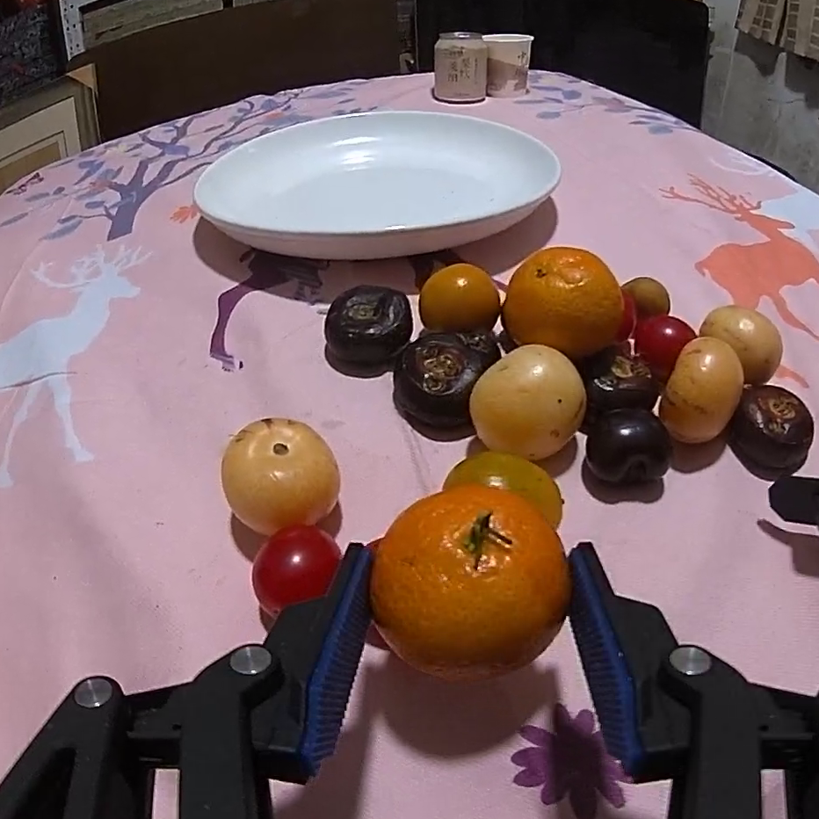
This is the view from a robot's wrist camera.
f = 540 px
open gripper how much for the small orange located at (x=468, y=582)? The width of the small orange located at (x=468, y=582) is 43 mm.
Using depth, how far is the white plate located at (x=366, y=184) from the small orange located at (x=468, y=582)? Measured in 3D, the distance from the white plate located at (x=366, y=184) to the small orange located at (x=468, y=582) is 350 mm.
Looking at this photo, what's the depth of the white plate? The distance between the lens and the white plate is 372 mm.
